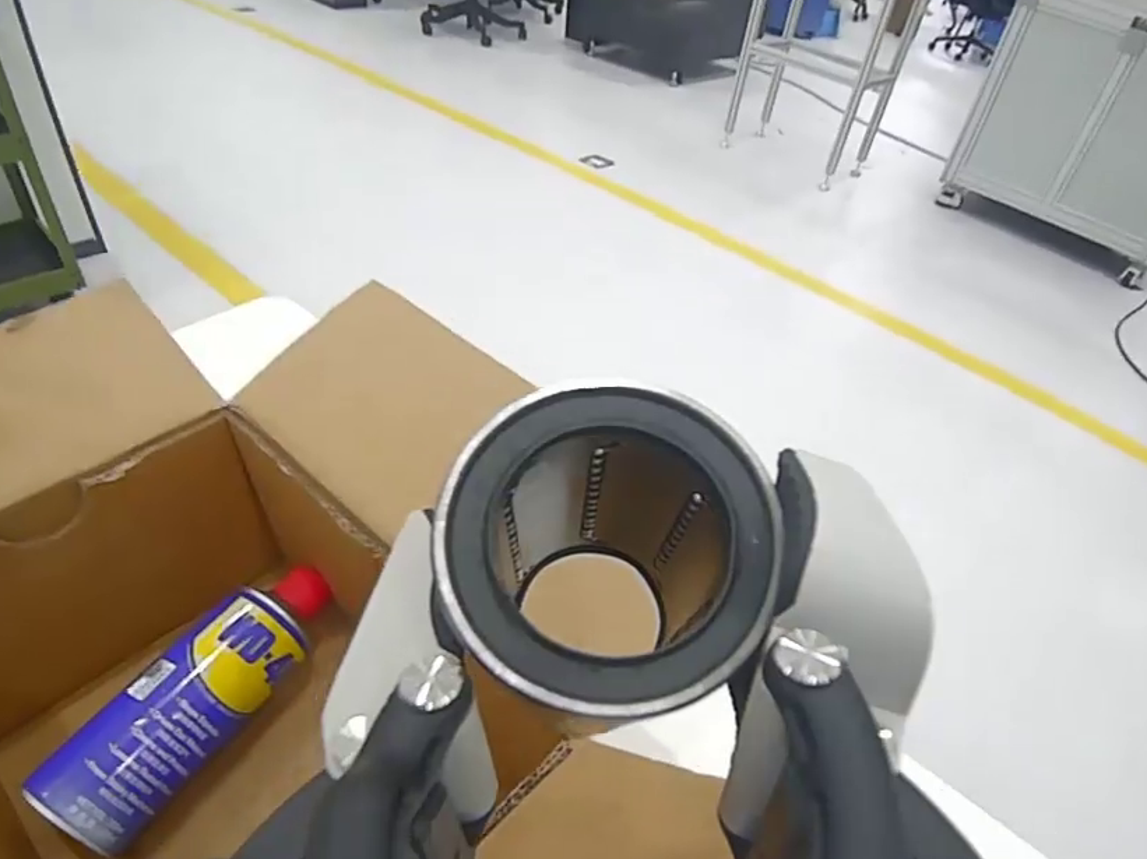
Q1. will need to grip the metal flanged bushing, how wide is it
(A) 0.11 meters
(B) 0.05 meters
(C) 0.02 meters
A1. B

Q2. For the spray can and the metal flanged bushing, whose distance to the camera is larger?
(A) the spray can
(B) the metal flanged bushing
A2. A

